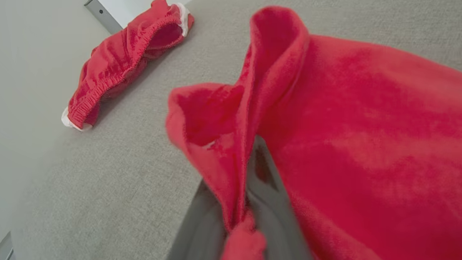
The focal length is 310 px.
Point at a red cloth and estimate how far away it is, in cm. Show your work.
Location: (155, 30)
Edge pixels: (64, 114), (180, 4)
Span in the image = sqrt((180 - 64)^2 + (114 - 4)^2) = 160 px
Actual span: about 20.5 cm
Distance from the camera = focal length * actual span / span in the image = 310 * 20.5 / 160 = 39.7 cm
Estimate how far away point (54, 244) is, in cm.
28.7
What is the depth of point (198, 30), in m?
0.40
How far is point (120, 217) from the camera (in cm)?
24.9
